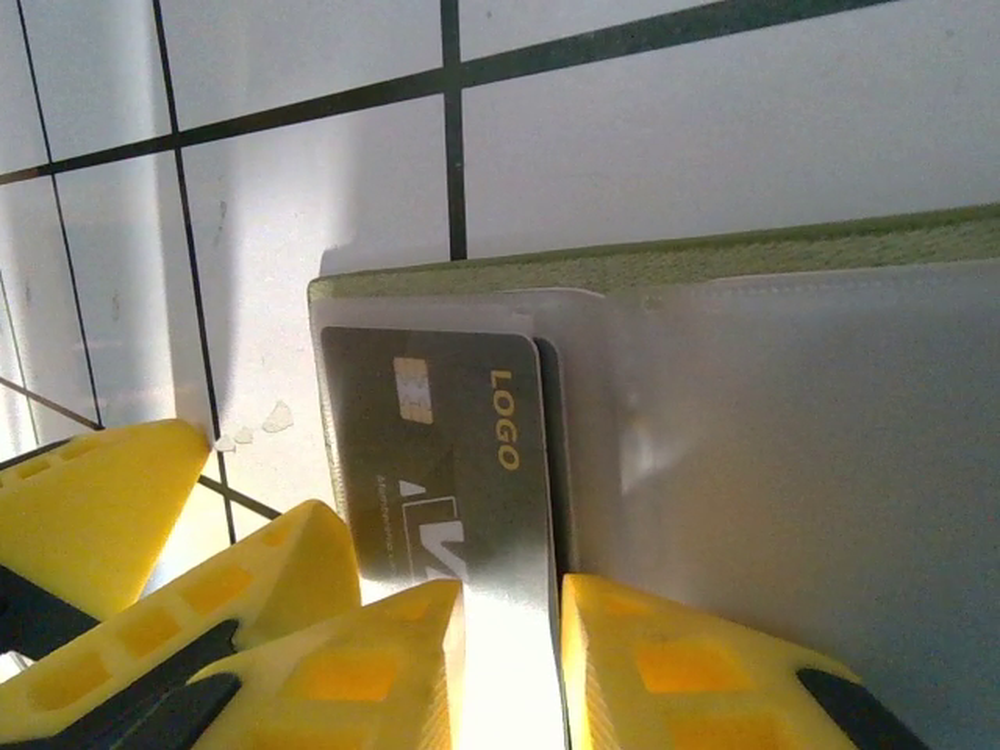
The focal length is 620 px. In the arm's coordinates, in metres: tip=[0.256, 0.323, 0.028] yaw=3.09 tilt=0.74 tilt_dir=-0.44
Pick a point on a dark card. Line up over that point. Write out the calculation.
Dark card: pixel (446, 453)
Where the gripper would land: (540, 590)
Error right in the image ~ -0.018 m
Error up in the image ~ 0.020 m
Image right, in the arm's axes = (cos(yaw), sin(yaw)) = (cos(3.09), sin(3.09)) = (-0.999, 0.052)
Image up, in the arm's axes = (-sin(yaw), cos(yaw)) = (-0.052, -0.999)
Move = error right * image right + error up * image up = -0.018 * (-0.999, 0.052) + 0.020 * (-0.052, -0.999) = (0.017, -0.021) m
New position = tip + move = (0.256, 0.323) + (0.017, -0.021) = (0.273, 0.302) m
Distance to move = sqrt(0.017**2 + (-0.021)**2) = 0.027 m
Lined up to begin with (within 0.02 m)? 0.027 >= 0.02, so no
